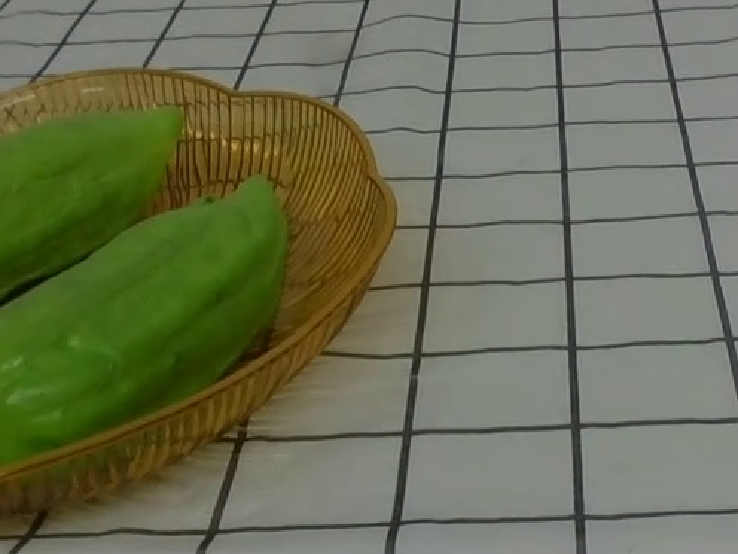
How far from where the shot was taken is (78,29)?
2.299 feet

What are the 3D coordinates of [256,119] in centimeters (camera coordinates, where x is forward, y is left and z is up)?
(50.3, 4.0, 5.7)

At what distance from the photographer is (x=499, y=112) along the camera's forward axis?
1.848ft

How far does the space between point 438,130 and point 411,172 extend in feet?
0.123

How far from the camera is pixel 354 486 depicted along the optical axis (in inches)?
14.41

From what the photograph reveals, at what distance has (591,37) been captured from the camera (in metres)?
0.624

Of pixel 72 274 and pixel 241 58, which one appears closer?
pixel 72 274

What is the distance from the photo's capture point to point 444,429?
0.382 meters

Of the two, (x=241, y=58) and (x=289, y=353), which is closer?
(x=289, y=353)

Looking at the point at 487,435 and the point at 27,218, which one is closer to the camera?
the point at 487,435

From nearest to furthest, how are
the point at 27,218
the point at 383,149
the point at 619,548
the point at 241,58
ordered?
the point at 619,548, the point at 27,218, the point at 383,149, the point at 241,58

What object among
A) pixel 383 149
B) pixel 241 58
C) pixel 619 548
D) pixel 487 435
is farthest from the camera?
pixel 241 58

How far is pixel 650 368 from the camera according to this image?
1.300 ft

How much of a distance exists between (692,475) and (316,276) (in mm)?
154

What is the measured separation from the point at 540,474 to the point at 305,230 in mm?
153

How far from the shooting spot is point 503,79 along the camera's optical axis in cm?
59.4

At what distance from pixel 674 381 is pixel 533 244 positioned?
0.094 metres

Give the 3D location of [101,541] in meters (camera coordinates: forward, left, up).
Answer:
(0.360, 0.070, -0.070)

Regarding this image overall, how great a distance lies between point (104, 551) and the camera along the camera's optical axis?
14.03 inches

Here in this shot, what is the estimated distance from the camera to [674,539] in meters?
0.332

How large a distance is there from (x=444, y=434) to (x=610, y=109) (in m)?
0.222

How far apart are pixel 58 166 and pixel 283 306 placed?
8.9cm

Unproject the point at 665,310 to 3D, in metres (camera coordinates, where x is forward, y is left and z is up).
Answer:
(0.423, -0.094, -0.010)
